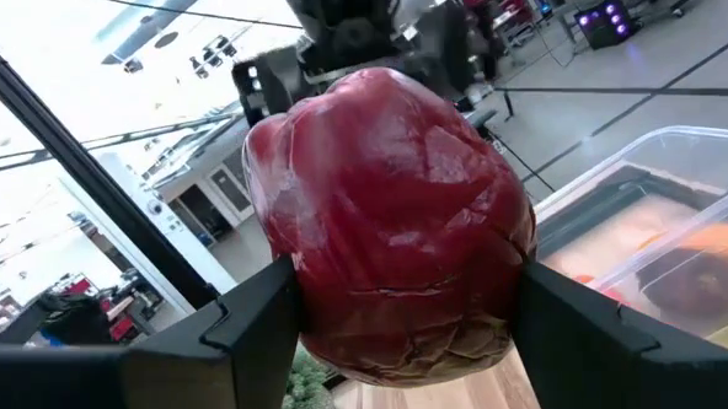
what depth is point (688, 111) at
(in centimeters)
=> I'd say 232.7 centimeters.
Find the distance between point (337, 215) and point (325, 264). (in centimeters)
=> Straight line: 1.1 centimeters.
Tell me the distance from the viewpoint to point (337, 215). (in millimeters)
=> About 86 millimeters.
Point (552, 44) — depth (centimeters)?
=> It's 524.1 centimeters away.
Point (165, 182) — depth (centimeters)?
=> Around 467.3 centimeters.
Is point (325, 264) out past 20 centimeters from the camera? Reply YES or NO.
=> NO
